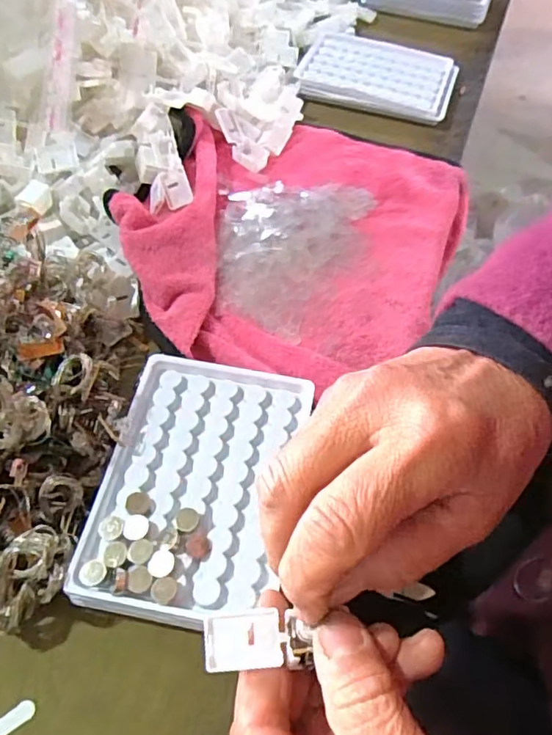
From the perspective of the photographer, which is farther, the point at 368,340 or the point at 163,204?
the point at 163,204

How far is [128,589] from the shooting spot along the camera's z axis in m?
0.248

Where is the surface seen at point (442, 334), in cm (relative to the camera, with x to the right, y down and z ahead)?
(7.1, -1.4, 24.2)

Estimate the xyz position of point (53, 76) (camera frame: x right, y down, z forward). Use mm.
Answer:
(-145, -189, 369)

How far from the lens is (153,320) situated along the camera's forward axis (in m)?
0.344

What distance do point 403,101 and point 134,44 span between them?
0.233 m

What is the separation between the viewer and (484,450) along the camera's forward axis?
186mm

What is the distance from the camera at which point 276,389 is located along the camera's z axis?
1.029 feet

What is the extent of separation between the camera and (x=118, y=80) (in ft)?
1.403

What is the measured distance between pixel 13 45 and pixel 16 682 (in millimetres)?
383

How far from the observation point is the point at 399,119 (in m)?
0.497

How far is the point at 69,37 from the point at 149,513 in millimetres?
323

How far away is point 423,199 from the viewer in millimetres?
439

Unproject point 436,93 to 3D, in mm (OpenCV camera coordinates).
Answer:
(144, -247, 512)

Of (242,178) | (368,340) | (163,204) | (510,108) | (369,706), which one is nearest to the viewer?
(369,706)

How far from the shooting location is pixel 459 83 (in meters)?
0.548

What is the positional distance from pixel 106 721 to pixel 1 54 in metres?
0.400

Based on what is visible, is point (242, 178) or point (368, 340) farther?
point (242, 178)

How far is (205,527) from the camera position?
26.7 cm

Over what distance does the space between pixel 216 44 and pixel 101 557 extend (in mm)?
404

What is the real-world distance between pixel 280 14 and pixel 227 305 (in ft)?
1.183

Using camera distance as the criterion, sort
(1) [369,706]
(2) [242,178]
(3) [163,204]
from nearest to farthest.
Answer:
(1) [369,706] → (3) [163,204] → (2) [242,178]
